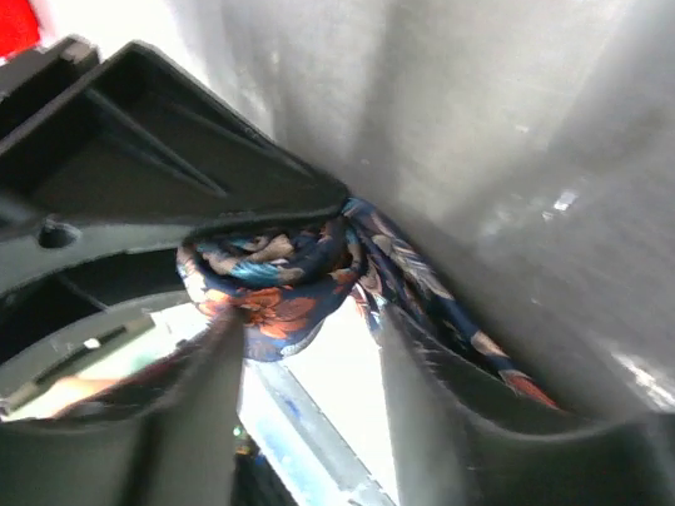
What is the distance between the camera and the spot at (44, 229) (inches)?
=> Around 4.7 in.
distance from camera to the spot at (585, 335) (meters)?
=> Around 0.104 m.
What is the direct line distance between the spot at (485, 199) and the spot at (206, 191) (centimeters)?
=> 7.6 cm or so.
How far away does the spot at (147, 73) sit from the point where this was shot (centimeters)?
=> 15.1 cm or so.
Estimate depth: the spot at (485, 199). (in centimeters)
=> That's 10.6 cm.
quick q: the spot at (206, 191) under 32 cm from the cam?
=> yes
